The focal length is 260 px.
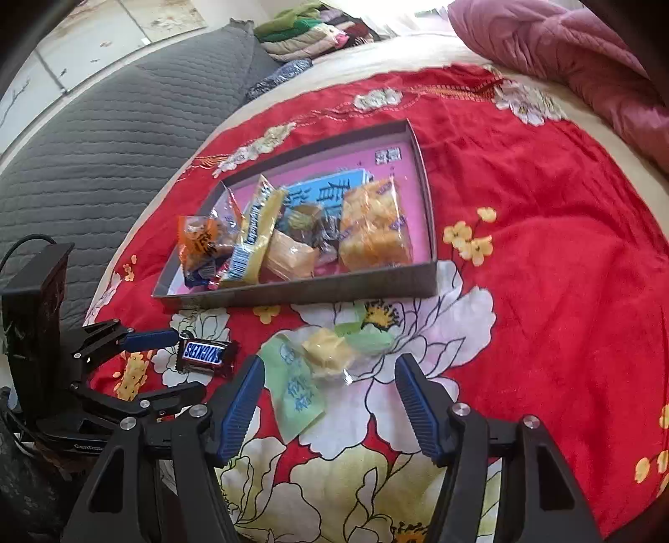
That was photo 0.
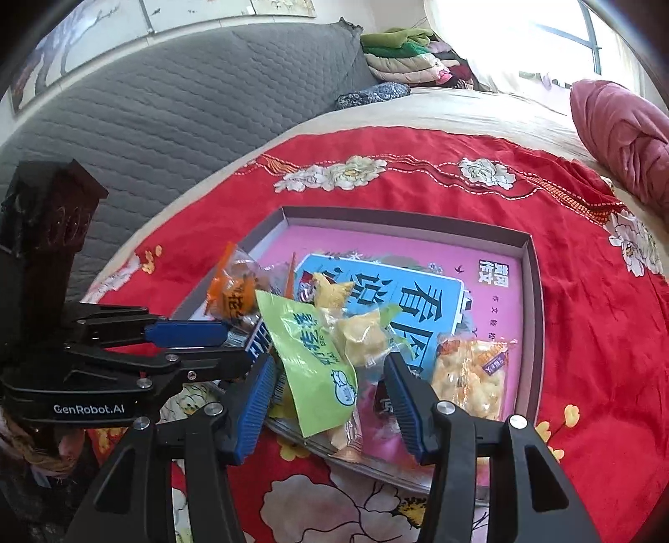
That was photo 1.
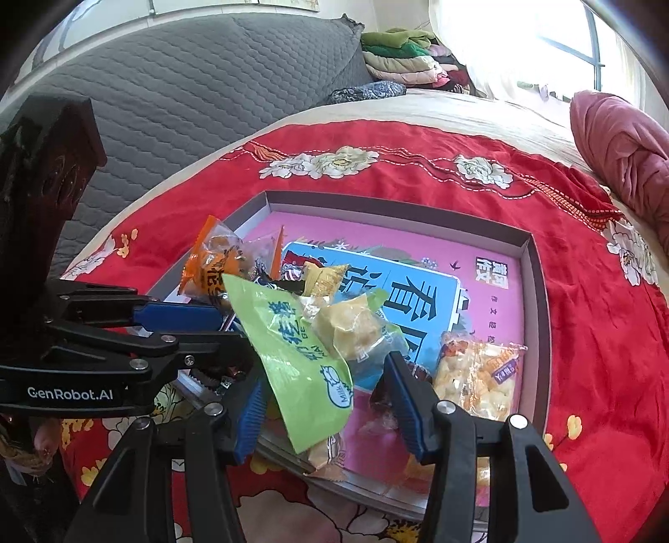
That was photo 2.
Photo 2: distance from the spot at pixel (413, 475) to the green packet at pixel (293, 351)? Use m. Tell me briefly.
Best guess: 0.078 meters.
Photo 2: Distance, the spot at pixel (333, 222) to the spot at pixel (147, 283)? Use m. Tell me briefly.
Around 0.240 meters.
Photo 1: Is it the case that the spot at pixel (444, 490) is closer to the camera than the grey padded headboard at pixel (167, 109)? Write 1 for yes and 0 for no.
1
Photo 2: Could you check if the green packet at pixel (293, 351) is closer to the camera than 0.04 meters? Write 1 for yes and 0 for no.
0
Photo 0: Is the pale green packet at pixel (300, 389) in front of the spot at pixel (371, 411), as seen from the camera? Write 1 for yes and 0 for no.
0
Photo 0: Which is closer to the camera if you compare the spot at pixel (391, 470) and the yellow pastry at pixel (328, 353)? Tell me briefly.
Looks like the spot at pixel (391, 470).
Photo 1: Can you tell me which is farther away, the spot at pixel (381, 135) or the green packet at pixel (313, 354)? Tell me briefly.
The farther one is the spot at pixel (381, 135).
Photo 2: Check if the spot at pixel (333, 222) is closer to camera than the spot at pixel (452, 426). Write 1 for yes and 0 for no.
0
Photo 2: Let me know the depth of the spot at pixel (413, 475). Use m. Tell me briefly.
Roughly 0.087 meters from the viewpoint.
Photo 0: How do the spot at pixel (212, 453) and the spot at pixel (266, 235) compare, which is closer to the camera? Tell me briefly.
The spot at pixel (212, 453) is the nearer one.
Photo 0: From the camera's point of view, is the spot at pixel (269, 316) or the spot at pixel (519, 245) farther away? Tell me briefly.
I'd go with the spot at pixel (269, 316).
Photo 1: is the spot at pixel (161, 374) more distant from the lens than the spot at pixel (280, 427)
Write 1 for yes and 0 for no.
0
